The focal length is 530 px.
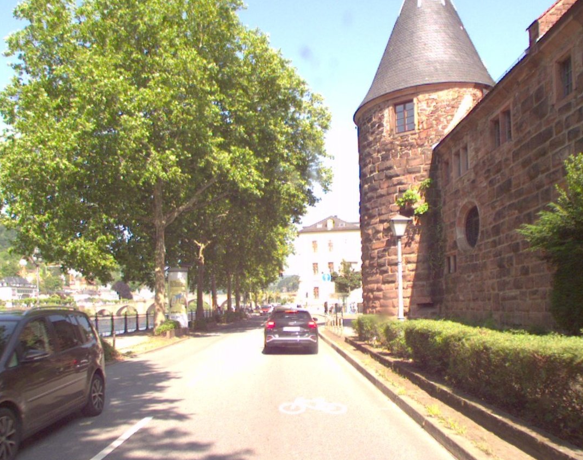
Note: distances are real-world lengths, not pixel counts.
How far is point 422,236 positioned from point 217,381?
17.5 metres

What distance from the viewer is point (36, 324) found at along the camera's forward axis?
6.31 m

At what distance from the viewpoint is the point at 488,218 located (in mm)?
20316

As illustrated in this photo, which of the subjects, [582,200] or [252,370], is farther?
[252,370]

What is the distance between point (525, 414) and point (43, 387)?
5346 mm

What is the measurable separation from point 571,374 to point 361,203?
25155 millimetres

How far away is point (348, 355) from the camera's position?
14731 mm

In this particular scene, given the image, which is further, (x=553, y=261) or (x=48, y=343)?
(x=553, y=261)

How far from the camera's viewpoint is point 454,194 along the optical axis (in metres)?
24.4

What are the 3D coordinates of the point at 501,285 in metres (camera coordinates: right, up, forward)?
(7.47, -2.02, 19.05)

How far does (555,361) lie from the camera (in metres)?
4.71

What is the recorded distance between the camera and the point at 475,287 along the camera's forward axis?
2152cm

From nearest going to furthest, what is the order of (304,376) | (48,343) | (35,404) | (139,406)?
1. (35,404)
2. (48,343)
3. (139,406)
4. (304,376)

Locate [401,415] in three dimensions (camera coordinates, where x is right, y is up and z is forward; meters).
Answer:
(1.52, -2.56, 7.16)

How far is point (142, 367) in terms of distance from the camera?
1447 cm

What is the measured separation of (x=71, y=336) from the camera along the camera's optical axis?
7364 millimetres

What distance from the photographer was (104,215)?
27.1 meters

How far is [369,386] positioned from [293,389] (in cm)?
151

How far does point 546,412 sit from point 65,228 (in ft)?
83.9

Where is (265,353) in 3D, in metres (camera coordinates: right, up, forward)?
(-0.86, -3.95, 16.57)

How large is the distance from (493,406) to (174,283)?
2810cm

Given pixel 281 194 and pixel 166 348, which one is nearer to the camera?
pixel 166 348

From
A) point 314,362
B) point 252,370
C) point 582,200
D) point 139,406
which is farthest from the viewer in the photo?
point 314,362
